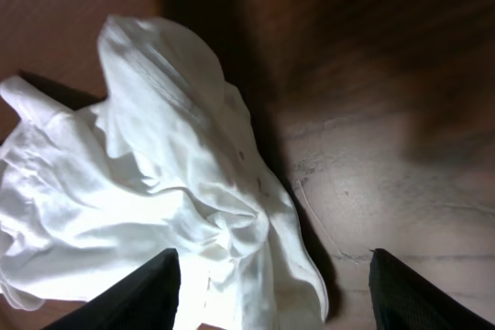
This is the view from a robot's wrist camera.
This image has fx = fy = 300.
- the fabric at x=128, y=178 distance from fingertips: 102mm
